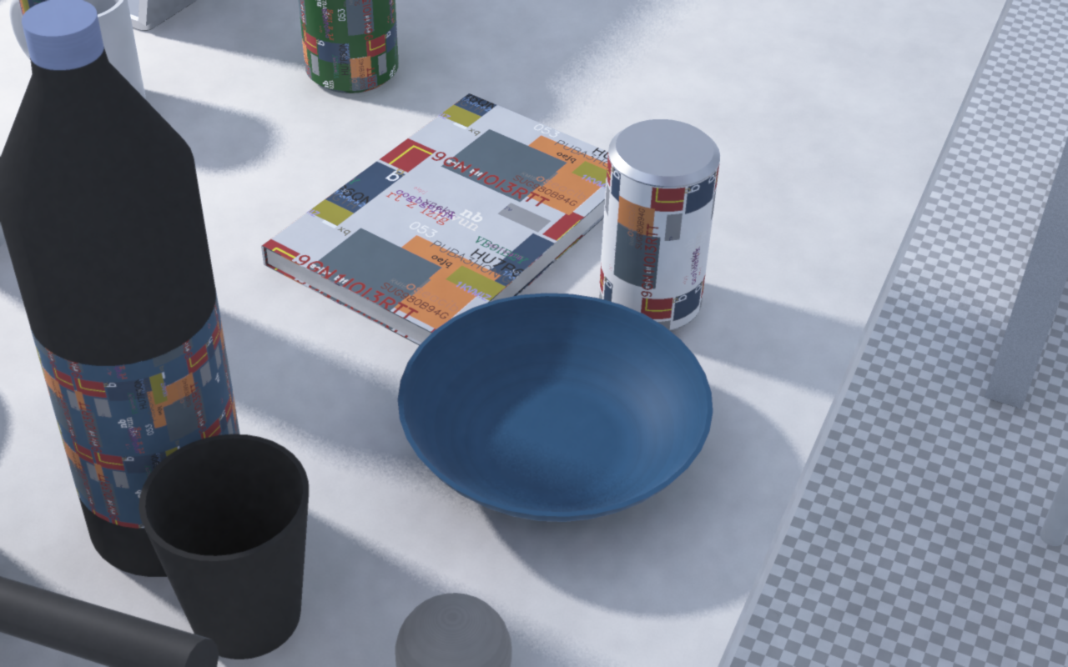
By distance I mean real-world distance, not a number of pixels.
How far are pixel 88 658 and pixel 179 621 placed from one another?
0.165 m

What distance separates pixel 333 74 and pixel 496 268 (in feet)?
0.829

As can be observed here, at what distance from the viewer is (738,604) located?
0.780 metres

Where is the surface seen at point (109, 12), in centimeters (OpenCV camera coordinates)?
(-29.4, -22.2, 102.8)

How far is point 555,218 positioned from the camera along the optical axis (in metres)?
0.991

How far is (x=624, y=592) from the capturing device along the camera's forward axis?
78.4 cm

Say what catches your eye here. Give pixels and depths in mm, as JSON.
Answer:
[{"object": "book", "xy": [447, 219], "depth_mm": 987}, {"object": "cup", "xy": [227, 518], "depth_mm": 761}]

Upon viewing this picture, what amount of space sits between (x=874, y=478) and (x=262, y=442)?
1203mm

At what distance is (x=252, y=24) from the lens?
3.926ft

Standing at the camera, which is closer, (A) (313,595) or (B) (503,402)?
(A) (313,595)

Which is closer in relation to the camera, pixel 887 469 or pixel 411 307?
pixel 411 307

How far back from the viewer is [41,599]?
613mm

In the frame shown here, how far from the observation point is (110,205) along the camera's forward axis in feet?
2.062

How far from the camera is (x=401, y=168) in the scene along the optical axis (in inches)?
40.48

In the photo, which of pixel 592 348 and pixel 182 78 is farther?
pixel 182 78

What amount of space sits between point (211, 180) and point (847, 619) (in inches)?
36.67

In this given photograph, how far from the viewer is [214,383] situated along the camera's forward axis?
728 mm

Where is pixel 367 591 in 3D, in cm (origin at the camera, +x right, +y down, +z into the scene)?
(-8.8, 13.6, 78.1)
